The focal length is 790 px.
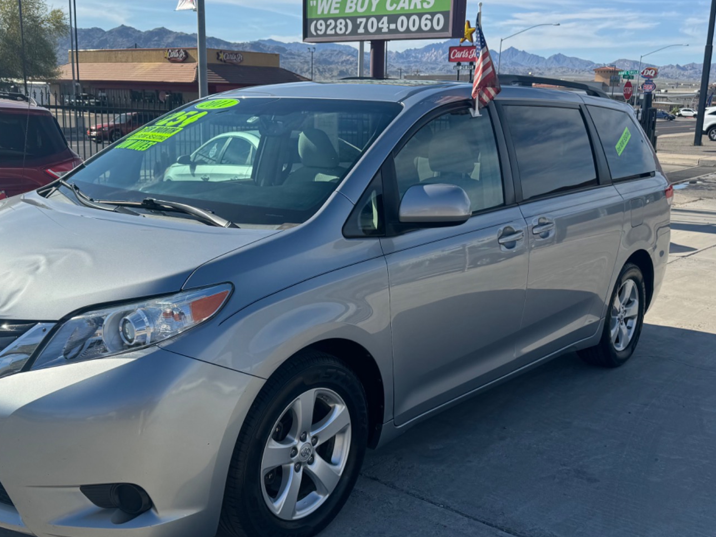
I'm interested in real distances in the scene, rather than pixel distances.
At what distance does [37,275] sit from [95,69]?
73.8 metres

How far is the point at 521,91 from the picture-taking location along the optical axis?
181 inches

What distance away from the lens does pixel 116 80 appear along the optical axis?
6661 centimetres

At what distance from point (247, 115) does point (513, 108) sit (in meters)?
1.48

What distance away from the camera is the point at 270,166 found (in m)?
3.65

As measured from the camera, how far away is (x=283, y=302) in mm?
2853

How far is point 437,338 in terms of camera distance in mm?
3631

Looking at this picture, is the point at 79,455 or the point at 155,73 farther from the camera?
the point at 155,73

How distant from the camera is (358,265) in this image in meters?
3.19

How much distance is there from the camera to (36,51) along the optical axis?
2254 inches

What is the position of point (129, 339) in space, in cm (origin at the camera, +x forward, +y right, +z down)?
(259, -75, 23)

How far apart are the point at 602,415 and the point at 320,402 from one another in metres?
2.22

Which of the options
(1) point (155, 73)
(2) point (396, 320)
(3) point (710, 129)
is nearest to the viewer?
(2) point (396, 320)

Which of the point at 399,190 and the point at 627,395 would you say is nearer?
the point at 399,190

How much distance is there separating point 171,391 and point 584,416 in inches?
114

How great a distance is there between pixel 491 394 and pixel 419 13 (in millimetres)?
11438

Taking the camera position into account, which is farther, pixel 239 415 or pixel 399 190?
pixel 399 190

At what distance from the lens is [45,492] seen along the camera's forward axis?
253 centimetres

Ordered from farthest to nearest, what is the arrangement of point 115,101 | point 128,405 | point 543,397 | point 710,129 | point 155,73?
point 155,73 → point 710,129 → point 115,101 → point 543,397 → point 128,405

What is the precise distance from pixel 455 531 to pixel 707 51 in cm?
3559

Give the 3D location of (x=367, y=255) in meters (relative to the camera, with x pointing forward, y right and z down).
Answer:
(3.25, 0.04, -0.05)

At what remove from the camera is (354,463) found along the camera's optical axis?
3339mm

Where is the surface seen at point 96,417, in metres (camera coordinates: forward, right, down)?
(2.46, -0.82, 0.47)
